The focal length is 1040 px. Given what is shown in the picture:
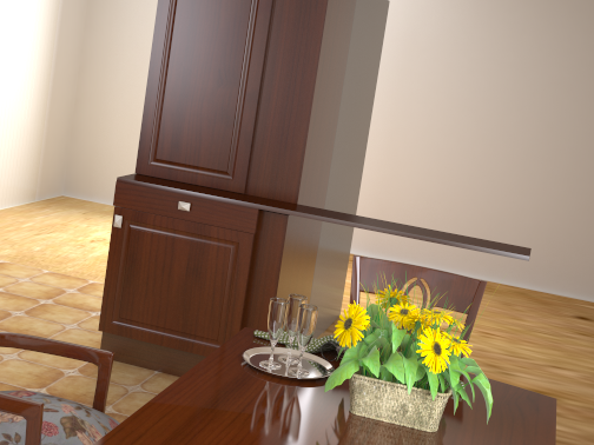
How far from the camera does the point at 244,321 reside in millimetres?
4330

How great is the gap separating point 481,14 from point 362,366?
5573mm

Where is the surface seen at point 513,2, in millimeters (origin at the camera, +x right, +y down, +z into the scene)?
(1497, -1526, 7254)

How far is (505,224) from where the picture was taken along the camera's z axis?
7.47 m

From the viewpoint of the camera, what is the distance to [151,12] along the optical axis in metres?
7.91

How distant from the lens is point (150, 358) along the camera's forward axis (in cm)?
444

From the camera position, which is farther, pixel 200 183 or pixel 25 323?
pixel 25 323

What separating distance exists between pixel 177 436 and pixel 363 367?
42 centimetres

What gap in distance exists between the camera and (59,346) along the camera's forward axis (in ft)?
8.00

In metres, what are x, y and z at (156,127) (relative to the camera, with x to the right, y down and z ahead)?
(-0.61, -0.41, 4.43)

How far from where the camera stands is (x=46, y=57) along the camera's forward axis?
7.55m

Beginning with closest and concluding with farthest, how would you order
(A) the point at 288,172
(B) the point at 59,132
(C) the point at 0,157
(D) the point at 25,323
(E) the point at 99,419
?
1. (E) the point at 99,419
2. (A) the point at 288,172
3. (D) the point at 25,323
4. (C) the point at 0,157
5. (B) the point at 59,132

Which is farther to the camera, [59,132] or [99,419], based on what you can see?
[59,132]

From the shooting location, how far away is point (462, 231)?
7.55 m

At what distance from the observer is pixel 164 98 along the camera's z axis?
4397mm

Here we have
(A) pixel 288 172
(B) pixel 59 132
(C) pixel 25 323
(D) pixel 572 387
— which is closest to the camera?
(A) pixel 288 172

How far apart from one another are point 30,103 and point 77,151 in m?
0.84

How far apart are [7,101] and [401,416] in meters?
5.67

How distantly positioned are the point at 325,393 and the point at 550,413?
50 centimetres

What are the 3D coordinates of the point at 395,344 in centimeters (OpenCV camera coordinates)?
(19, 23, 202)

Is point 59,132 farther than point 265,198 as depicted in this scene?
Yes

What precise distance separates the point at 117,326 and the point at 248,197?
0.78 metres

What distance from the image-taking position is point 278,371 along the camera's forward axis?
88.9 inches
